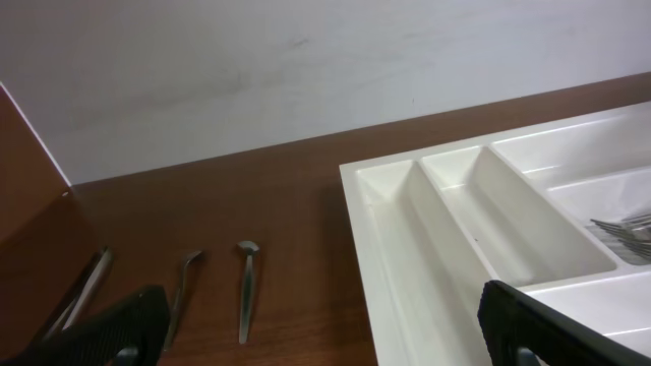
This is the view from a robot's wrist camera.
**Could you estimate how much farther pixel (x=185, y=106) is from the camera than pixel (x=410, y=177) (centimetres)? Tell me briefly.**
About 18.8 centimetres further away.

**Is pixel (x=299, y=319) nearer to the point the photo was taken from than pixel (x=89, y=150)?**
Yep.

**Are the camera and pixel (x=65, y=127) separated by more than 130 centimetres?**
Nope.

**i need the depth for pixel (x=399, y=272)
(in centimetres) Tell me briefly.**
The camera is 32.0 centimetres from pixel (x=399, y=272).

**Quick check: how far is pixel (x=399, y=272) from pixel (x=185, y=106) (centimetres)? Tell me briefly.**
roughly 47.9 centimetres

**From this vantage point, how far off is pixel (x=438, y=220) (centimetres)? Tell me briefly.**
Approximately 33.5 centimetres.

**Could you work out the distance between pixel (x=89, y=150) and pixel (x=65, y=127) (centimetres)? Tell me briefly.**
5.5 centimetres or so.

